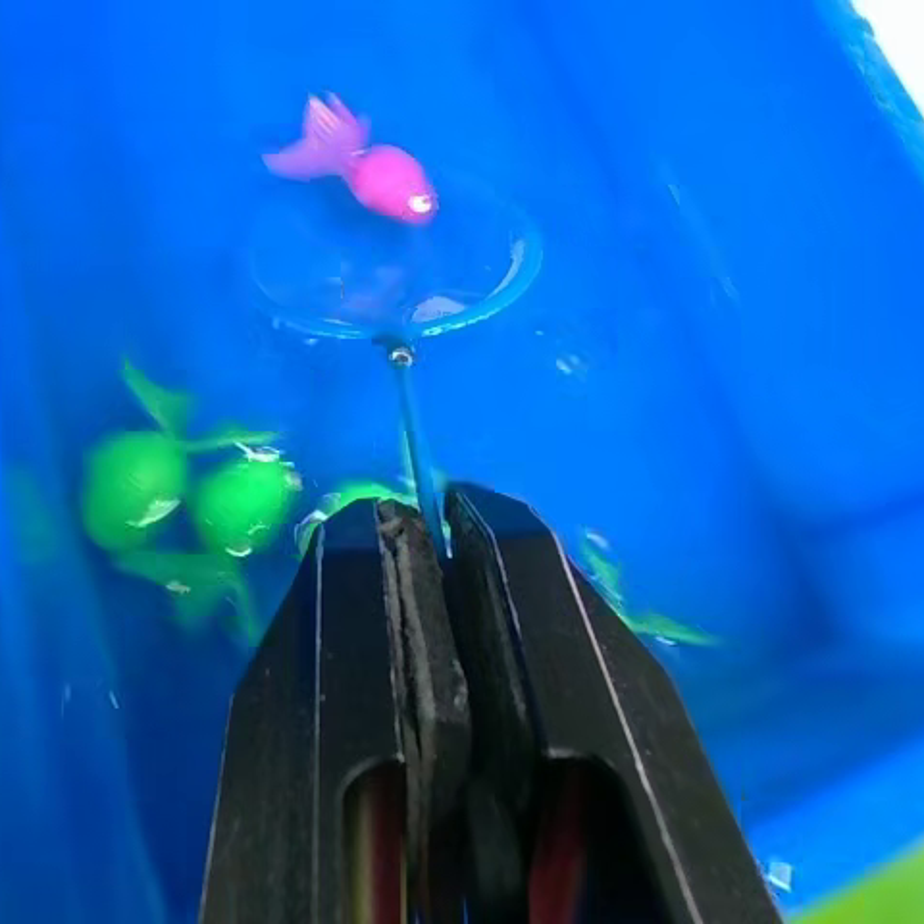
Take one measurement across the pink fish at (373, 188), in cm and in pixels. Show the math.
Real size ≈ 3.7 cm
Opposite edges: (305, 135), (421, 225)
Size in the image = sqrt((421 - 305)^2 + (225 - 135)^2) = 147 px
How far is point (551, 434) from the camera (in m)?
0.175
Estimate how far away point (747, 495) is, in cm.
18.4
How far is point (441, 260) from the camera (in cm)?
18.2
